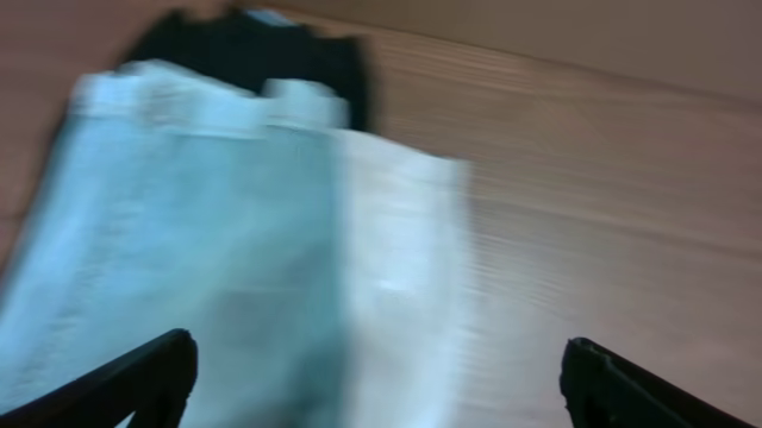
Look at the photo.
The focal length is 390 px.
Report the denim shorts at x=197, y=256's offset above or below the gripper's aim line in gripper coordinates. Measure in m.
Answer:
Down by 0.076 meters.
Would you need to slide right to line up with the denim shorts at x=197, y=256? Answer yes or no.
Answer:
No.
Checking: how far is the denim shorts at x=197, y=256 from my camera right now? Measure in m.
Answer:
About 0.276 meters.
